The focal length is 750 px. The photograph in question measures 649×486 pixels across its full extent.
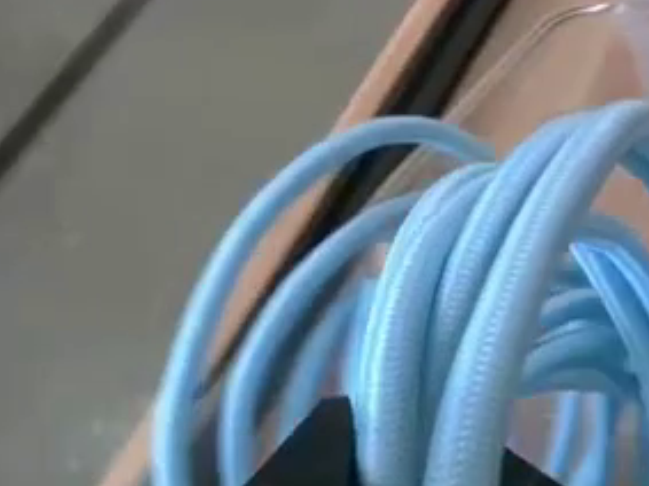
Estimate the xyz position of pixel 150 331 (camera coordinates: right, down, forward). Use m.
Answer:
(-0.336, 0.171, 1.420)

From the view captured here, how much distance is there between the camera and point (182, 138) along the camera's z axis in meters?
1.62

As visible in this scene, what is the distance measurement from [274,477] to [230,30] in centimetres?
176.2

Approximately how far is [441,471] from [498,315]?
1.8 cm

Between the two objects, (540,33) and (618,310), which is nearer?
(618,310)

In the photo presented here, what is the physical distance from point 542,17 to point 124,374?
1188 mm

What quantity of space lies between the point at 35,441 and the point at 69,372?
141mm

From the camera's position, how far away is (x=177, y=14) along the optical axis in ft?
5.96

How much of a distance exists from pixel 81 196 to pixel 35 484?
61.4cm

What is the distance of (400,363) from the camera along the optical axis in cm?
8.4

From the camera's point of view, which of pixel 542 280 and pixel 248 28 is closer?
pixel 542 280

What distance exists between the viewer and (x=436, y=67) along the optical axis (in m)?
0.33

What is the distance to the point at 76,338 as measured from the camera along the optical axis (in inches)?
56.56

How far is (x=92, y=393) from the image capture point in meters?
1.37

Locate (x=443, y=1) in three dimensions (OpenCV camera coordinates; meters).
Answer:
(0.053, -0.106, 0.338)

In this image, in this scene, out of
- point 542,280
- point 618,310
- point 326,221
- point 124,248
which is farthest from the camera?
point 124,248

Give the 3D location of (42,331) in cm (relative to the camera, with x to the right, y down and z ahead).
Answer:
(-55.9, 17.6, 145.6)

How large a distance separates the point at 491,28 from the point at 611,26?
0.05 meters

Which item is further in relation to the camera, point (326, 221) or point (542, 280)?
point (326, 221)

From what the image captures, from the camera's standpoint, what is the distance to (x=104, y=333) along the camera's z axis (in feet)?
4.70

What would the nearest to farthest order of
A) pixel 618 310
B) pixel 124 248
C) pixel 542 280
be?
pixel 542 280 → pixel 618 310 → pixel 124 248

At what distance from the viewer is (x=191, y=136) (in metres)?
1.62

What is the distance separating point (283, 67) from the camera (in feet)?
5.45
